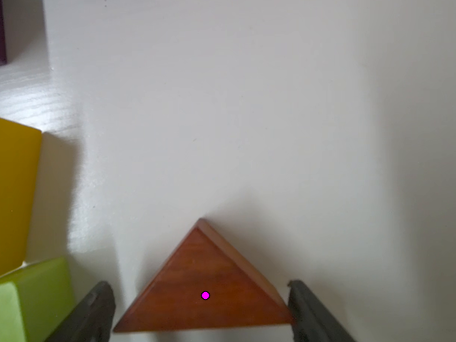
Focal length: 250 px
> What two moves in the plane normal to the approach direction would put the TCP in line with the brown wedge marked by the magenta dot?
Right by 0.2 centimeters and up by 0.9 centimeters
